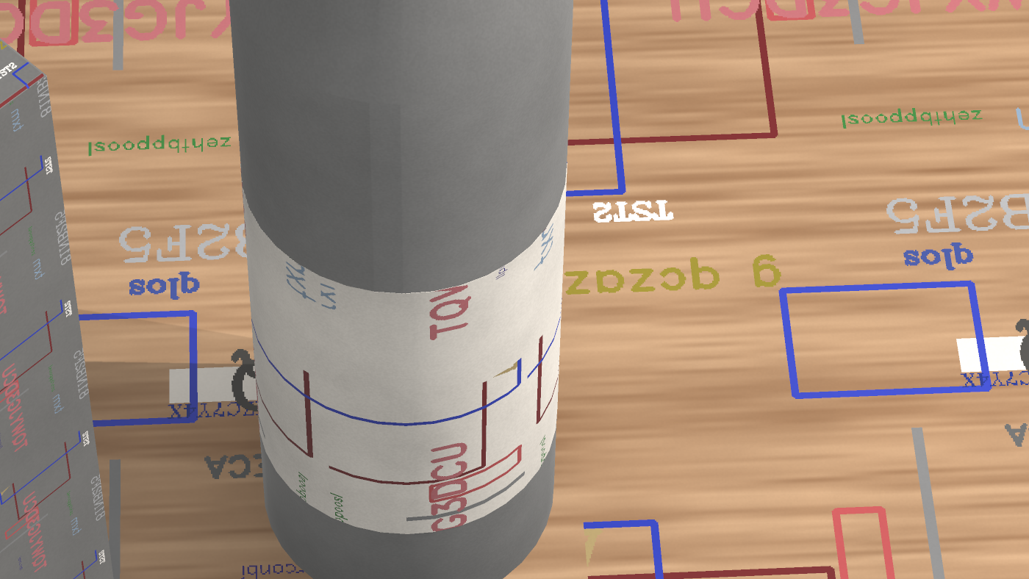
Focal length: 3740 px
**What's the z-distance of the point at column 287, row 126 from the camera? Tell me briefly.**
Depth: 94.3 centimetres.

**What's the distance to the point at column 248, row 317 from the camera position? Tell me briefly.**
Roughly 116.9 centimetres from the viewpoint.

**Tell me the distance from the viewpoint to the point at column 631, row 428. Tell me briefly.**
114.6 centimetres.

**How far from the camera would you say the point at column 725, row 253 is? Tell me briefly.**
It's roughly 118.7 centimetres from the lens.

